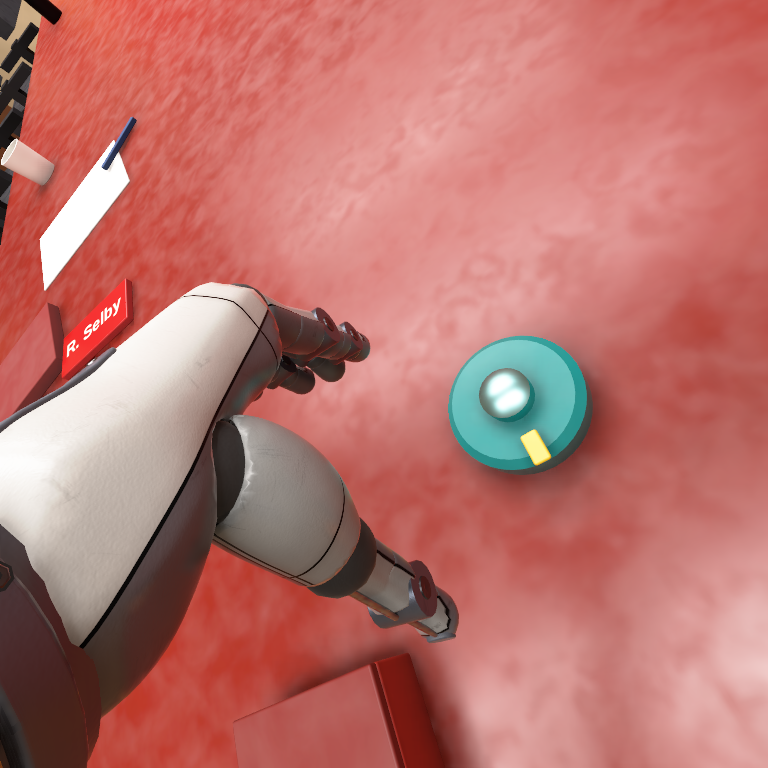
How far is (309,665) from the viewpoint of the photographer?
381 millimetres

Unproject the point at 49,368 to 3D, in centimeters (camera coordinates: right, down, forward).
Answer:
(-57.2, -2.7, 80.2)

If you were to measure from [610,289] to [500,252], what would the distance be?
0.101 metres

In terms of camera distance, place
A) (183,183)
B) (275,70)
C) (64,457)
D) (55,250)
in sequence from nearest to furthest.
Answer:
(64,457), (275,70), (183,183), (55,250)

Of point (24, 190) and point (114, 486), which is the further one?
point (24, 190)

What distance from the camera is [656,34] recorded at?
1.284 feet

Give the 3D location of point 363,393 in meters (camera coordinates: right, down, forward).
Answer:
(-0.019, 0.009, 0.440)

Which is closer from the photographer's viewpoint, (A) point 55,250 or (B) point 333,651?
(B) point 333,651

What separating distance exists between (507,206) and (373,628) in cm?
37.1

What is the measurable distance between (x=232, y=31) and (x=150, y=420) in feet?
3.520

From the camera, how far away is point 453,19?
54.1 cm

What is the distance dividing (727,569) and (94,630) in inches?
12.27

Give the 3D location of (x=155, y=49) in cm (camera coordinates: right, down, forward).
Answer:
(-53.5, -78.3, 109.8)

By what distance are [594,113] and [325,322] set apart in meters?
0.364

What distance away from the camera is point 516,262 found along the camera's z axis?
0.395 m

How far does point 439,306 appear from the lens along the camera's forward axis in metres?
0.424

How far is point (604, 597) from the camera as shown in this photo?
11.33 inches

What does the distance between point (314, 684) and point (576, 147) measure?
49.3 centimetres

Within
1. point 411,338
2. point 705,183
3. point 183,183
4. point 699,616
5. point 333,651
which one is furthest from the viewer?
point 183,183

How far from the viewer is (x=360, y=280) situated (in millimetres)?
489

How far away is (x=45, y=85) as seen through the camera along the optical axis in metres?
1.630

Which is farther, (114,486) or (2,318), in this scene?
(2,318)

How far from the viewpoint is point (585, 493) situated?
312 mm
